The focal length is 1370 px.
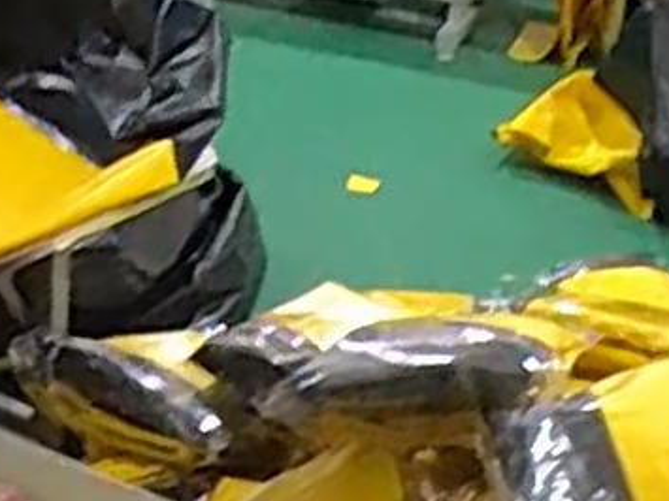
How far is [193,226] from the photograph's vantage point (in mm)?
2181

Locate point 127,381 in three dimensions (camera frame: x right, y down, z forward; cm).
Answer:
(-23.4, 14.8, 154.7)

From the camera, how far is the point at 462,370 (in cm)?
125.6

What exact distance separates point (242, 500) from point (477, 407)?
0.902 feet

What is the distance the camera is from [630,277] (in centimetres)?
237.5

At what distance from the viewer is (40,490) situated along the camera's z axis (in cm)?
97.7

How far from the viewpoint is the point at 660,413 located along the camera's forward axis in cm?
113.8

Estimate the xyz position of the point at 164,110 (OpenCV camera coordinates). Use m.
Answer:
(-0.183, -0.151, 1.501)

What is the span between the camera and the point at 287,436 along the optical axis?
62.10 inches

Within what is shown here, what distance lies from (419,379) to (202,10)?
1.826ft

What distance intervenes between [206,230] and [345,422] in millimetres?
921

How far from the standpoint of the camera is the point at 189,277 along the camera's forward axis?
213.9 cm

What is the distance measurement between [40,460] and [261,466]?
1.942 ft

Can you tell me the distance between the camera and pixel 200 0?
1633mm

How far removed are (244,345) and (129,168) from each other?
0.360 metres

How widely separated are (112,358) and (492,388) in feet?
1.665

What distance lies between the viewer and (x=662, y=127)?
108.92 inches

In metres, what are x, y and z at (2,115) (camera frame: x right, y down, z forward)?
(-0.357, -0.144, 1.503)
